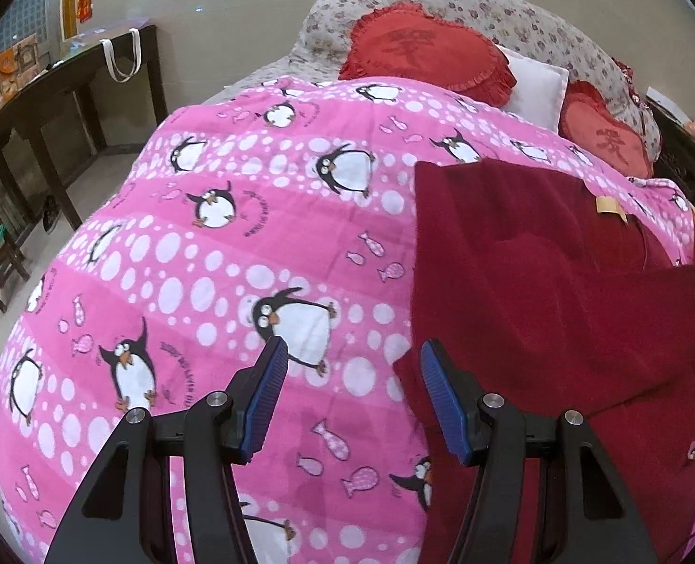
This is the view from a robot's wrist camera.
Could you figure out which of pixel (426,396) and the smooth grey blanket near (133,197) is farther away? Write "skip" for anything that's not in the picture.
skip
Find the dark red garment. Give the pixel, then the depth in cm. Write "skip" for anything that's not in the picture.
(545,274), 18.1 cm
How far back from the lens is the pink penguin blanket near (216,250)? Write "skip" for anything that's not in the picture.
Its depth is about 18.6 cm.
